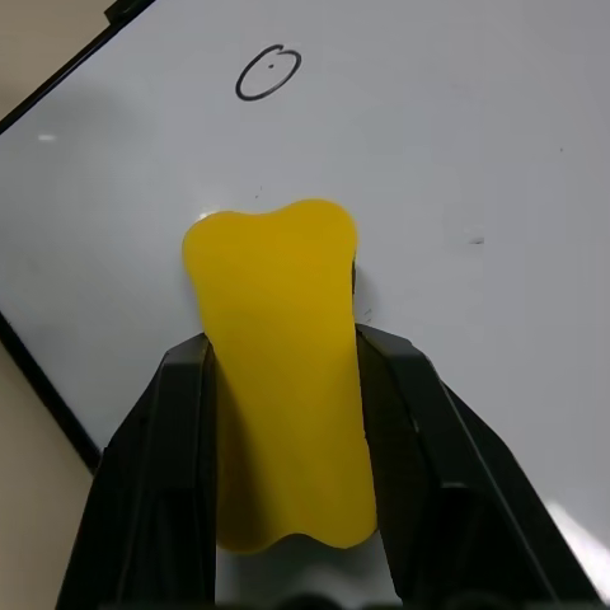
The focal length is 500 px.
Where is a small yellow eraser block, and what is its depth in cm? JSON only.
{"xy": [270, 273], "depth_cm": 10.0}
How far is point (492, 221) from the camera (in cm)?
11.9
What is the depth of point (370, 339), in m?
0.090
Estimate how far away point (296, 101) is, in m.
0.144
